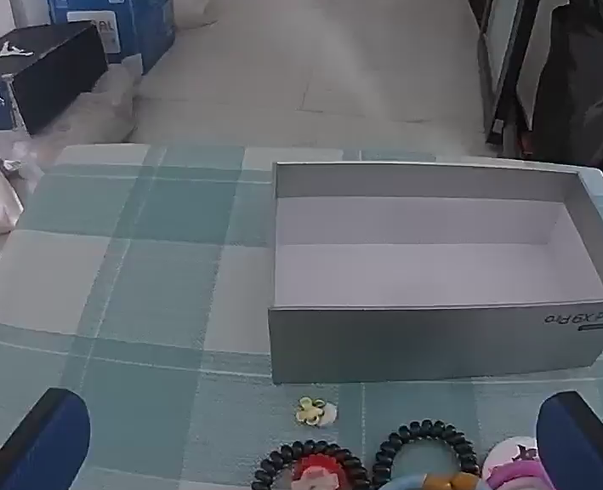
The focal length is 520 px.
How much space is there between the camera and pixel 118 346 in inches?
10.35

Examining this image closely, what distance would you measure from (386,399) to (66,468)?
0.18 metres

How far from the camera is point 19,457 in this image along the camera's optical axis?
7.5 centimetres

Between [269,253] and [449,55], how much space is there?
4.543 feet

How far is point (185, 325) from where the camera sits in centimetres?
27.4

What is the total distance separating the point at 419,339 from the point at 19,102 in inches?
34.45

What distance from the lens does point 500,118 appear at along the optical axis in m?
1.08

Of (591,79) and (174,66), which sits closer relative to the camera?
(591,79)

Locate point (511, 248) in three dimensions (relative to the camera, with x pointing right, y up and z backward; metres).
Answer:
(0.132, -0.002, -0.313)

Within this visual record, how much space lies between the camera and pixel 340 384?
25.4 centimetres

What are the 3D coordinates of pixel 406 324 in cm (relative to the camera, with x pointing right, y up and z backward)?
(4.4, -3.3, -21.6)

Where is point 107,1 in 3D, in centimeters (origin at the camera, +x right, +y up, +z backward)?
(-49.3, 61.8, -116.5)

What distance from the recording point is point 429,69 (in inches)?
55.23

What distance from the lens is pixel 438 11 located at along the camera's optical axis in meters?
1.75

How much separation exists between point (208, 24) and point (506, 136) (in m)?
1.01

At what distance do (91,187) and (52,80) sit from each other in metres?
0.72

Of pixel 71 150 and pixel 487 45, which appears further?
pixel 487 45

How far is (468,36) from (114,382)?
168.3 cm

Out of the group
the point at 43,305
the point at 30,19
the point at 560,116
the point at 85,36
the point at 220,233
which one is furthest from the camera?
the point at 30,19

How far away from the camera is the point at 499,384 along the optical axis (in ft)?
0.83

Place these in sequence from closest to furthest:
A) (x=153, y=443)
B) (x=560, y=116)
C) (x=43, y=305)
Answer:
(x=153, y=443)
(x=43, y=305)
(x=560, y=116)

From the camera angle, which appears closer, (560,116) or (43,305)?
(43,305)

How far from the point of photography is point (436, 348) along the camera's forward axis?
23.1 centimetres
